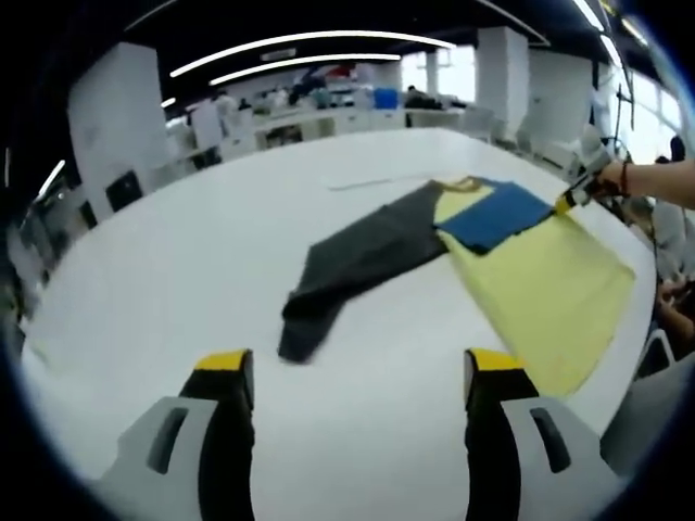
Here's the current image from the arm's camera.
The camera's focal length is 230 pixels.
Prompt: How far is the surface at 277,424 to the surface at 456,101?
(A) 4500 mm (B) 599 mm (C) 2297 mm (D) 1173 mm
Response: A

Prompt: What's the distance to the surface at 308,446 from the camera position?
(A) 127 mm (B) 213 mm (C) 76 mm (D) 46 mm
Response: A

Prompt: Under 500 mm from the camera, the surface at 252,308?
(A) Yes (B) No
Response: A

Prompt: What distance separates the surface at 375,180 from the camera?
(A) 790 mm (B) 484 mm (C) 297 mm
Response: B

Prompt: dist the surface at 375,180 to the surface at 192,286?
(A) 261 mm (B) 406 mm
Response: B

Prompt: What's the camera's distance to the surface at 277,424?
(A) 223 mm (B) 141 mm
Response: B

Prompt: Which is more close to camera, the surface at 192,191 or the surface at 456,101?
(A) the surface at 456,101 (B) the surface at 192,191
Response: B

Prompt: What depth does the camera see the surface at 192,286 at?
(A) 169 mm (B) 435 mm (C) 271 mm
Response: C

